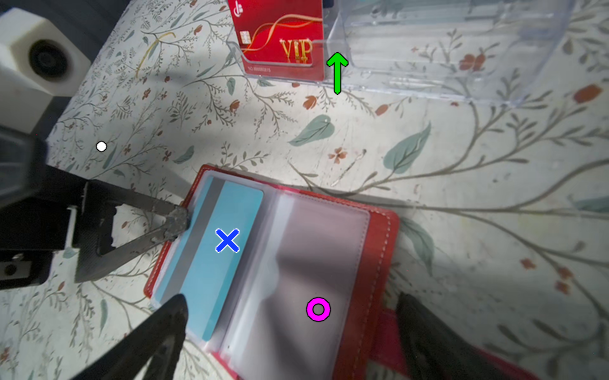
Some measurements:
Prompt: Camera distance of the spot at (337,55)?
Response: 14.0 centimetres

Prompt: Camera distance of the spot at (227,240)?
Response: 13.6 centimetres

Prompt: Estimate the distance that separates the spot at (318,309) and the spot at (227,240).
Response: 6.7 centimetres

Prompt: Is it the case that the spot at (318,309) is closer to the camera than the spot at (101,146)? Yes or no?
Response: Yes

